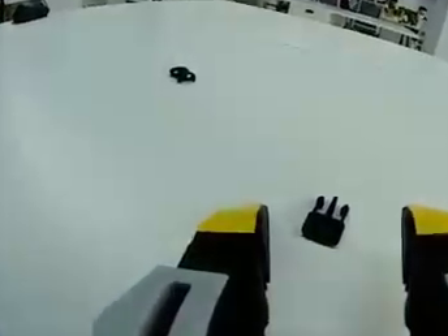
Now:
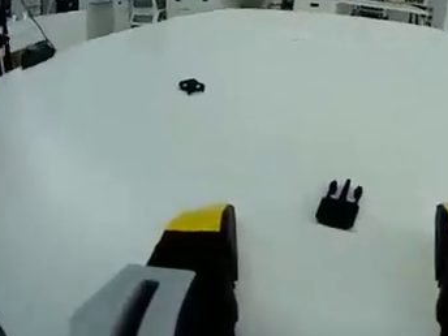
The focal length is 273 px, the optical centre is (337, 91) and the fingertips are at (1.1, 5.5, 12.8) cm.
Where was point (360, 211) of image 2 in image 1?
[345, 230]
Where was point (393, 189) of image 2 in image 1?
[377, 209]
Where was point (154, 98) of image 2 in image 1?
[144, 81]
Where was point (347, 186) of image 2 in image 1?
[333, 203]
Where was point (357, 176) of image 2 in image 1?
[342, 194]
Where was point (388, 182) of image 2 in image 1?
[370, 200]
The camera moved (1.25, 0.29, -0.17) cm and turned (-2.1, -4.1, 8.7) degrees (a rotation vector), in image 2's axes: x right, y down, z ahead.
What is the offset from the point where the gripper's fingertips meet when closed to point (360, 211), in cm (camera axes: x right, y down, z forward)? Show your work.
Same point in image 1: (345, 230)
Lens distortion: too large to triangulate
Depth by eye ≈ 14.0 cm
Right of the camera ≈ 1.2 cm
Down from the camera ≈ 6.6 cm
Offset = (right, down, depth) − fingertips = (1.2, 6.6, 14.0) − (1.1, 5.5, 12.8) = (0.1, 1.1, 1.2) cm
Between the fingers? maybe
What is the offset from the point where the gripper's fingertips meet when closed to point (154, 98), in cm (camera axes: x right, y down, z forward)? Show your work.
Same point in image 1: (144, 81)
Lens distortion: too large to triangulate
Depth by eye ≈ 24.0 cm
Right of the camera ≈ -19.2 cm
Down from the camera ≈ 0.7 cm
Offset = (right, down, depth) − fingertips = (-19.2, 0.7, 24.0) − (1.1, 5.5, 12.8) = (-20.3, -4.8, 11.2) cm
Between the fingers? no
